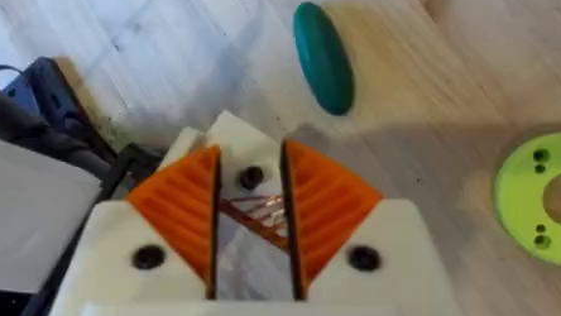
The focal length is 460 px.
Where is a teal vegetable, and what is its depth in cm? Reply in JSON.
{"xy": [321, 57], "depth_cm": 33.9}
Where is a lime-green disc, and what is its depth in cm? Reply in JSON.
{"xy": [528, 195], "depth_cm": 31.1}
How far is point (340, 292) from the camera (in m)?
0.127
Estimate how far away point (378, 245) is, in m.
0.146
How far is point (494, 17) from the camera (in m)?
0.333
